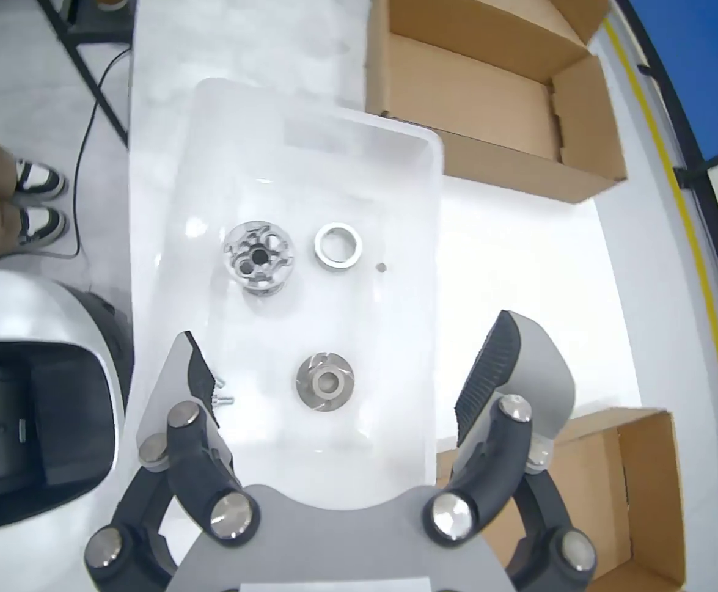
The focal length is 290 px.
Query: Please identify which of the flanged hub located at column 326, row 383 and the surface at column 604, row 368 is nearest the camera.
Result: the flanged hub located at column 326, row 383
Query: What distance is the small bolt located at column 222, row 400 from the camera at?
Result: about 25.3 cm
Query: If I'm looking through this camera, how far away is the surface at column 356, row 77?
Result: about 35.7 cm
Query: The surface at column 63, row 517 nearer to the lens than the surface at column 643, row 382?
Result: yep
